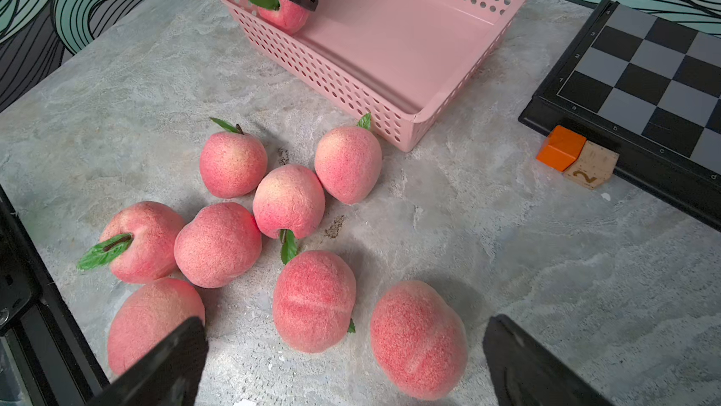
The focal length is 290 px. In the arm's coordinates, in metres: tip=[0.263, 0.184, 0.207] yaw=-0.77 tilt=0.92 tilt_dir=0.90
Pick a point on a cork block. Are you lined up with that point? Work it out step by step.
Cork block: pixel (589, 169)
Where the gripper would land if it went straight down: (367, 321)
Error right in the picture ≈ 0.225 m
Error up in the picture ≈ 0.128 m
Picture right, in the arm's axes = (cos(yaw), sin(yaw)) = (cos(-0.77), sin(-0.77)) = (0.718, -0.696)
Picture up, in the arm's axes = (-sin(yaw), cos(yaw)) = (0.696, 0.718)
Move = error right × picture right + error up × picture up = 0.225 × (0.718, -0.696) + 0.128 × (0.696, 0.718) = (0.251, -0.065) m
Target = tip + move = (0.263, 0.184) + (0.251, -0.065) = (0.514, 0.119) m
Length of the move = √(0.251² + (-0.065)²) = 0.259 m
Lined up (within 0.02 m)? 0.259 ≥ 0.02, so no
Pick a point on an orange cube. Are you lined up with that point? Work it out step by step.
Orange cube: pixel (560, 148)
Where the gripper would land if it went straight down: (367, 321)
Error right in the picture ≈ 0.205 m
Error up in the picture ≈ 0.151 m
Picture right, in the arm's axes = (cos(yaw), sin(yaw)) = (cos(-0.77), sin(-0.77)) = (0.718, -0.696)
Picture up, in the arm's axes = (-sin(yaw), cos(yaw)) = (0.696, 0.718)
Move = error right × picture right + error up × picture up = 0.205 × (0.718, -0.696) + 0.151 × (0.696, 0.718) = (0.252, -0.034) m
Target = tip + move = (0.263, 0.184) + (0.252, -0.034) = (0.515, 0.150) m
Length of the move = √(0.252² + (-0.034)²) = 0.254 m
Lined up (within 0.02 m)? 0.254 ≥ 0.02, so no
